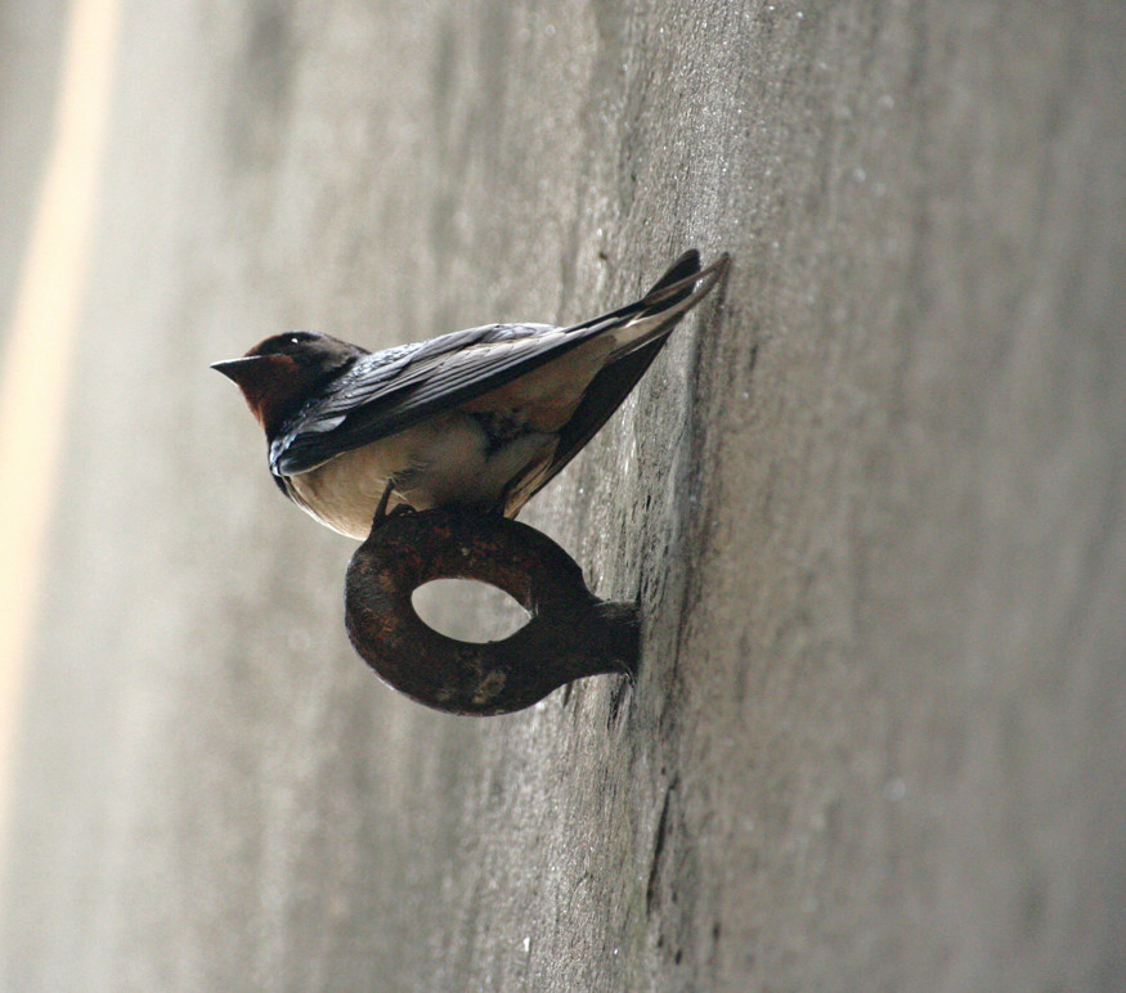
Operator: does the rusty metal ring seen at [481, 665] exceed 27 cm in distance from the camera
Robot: Yes
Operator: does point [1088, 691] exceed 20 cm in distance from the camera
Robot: Yes
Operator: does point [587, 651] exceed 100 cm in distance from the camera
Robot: No
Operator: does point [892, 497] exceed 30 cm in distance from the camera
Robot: Yes
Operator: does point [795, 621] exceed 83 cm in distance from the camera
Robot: No
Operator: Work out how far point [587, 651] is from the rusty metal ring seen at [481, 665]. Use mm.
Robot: 34 mm
